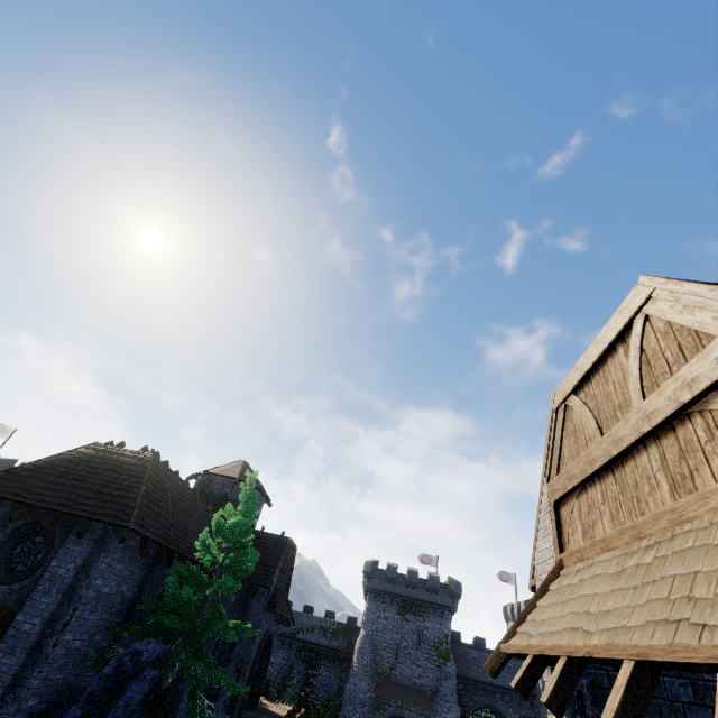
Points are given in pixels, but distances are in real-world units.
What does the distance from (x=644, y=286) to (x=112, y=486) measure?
17.4 meters

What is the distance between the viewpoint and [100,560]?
39.8 feet

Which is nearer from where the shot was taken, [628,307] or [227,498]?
[628,307]

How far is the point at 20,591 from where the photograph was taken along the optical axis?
11680 millimetres

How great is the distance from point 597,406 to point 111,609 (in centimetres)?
1668

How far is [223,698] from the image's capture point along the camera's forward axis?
61.1 ft

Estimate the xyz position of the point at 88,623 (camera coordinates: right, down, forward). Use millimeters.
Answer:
(-8944, 8722, 11852)

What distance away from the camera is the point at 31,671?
408 inches

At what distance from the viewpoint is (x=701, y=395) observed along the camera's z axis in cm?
372

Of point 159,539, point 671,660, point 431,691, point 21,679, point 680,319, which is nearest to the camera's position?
point 671,660

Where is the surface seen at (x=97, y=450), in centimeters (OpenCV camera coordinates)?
(-1168, 407, 1600)

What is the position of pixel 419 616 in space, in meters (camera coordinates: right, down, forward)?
(6.97, 29.92, 41.72)

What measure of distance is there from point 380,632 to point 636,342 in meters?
47.6

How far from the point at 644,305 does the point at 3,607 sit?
18.6m

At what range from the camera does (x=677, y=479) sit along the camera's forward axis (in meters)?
3.94

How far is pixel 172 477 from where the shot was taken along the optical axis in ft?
57.6

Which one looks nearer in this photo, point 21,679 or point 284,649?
point 21,679

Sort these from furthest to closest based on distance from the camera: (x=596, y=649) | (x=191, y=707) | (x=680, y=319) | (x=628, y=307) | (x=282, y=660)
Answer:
(x=282, y=660), (x=191, y=707), (x=628, y=307), (x=680, y=319), (x=596, y=649)

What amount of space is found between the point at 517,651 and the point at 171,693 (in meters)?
11.6

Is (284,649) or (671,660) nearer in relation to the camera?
(671,660)

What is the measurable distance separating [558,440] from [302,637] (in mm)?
48857

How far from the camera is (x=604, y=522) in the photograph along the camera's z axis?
5.11m

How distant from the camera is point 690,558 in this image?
3225mm
